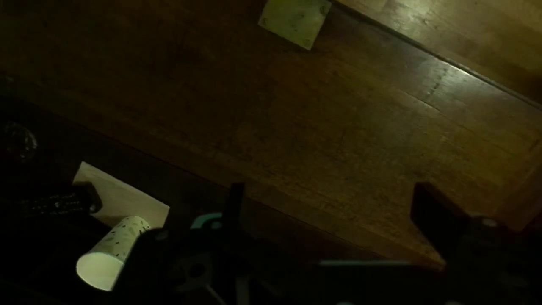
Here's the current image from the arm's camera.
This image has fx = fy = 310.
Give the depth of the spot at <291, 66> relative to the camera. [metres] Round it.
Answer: 0.44 m
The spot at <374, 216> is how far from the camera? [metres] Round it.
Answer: 0.53 m
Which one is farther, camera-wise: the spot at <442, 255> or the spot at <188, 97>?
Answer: The spot at <188, 97>
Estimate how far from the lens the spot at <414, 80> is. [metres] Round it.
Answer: 0.44 m
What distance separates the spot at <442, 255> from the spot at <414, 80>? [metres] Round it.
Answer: 0.36 m
